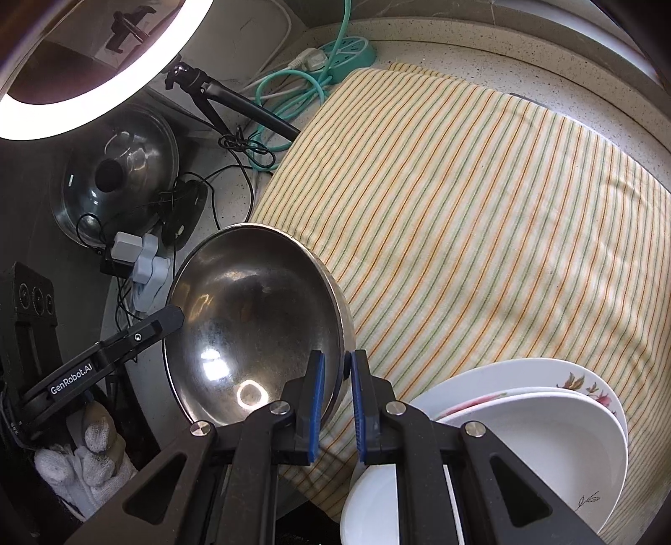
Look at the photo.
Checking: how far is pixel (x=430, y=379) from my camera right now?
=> around 15.6 cm
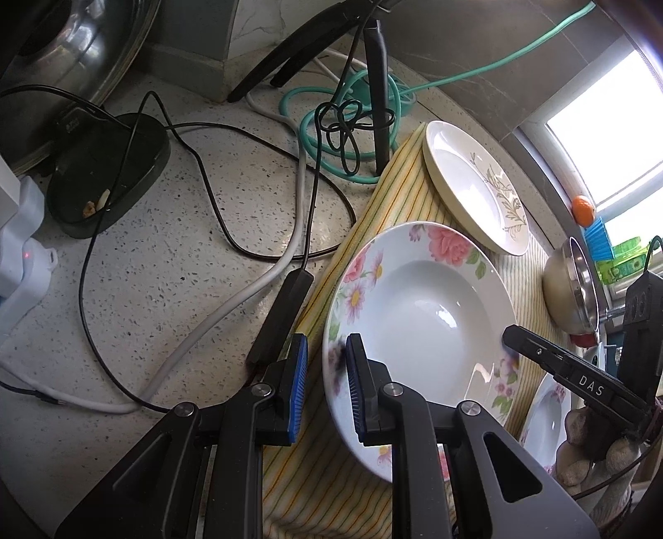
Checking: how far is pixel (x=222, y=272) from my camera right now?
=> around 16.7 cm
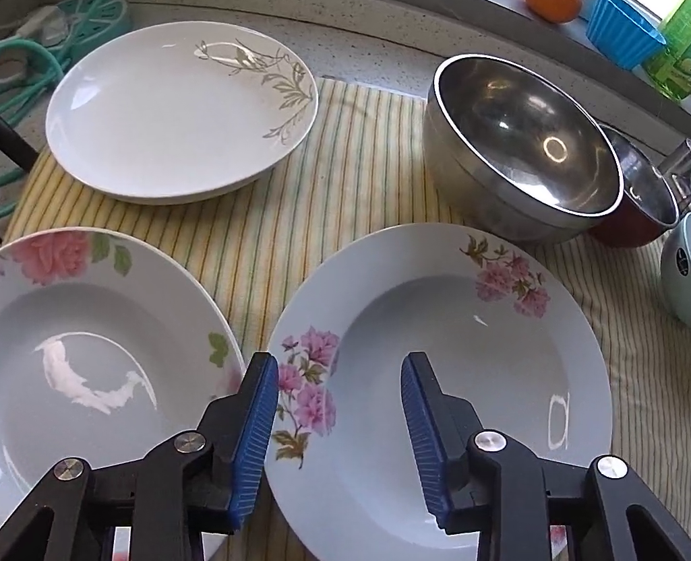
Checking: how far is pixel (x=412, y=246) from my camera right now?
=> around 22.0 cm
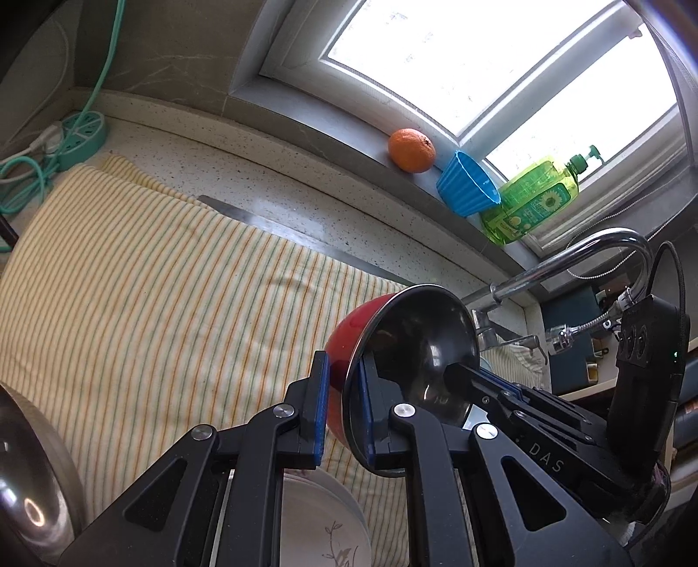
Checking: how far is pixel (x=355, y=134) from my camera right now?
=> around 35.3 cm
